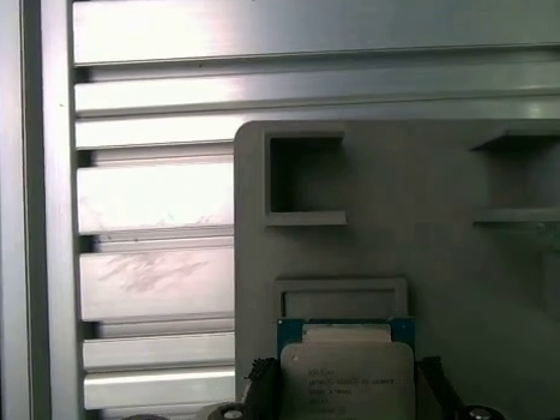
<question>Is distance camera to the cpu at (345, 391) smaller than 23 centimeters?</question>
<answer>Yes.</answer>
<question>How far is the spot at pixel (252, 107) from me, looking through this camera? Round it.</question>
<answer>22 centimeters.</answer>
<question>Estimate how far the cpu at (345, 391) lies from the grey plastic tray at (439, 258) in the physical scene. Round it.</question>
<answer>9 centimeters.</answer>
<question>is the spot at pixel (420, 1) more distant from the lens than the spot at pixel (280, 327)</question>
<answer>Yes.</answer>
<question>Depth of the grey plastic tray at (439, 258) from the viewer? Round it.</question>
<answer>21 centimeters.</answer>
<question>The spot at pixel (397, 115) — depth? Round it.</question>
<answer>22 centimeters.</answer>
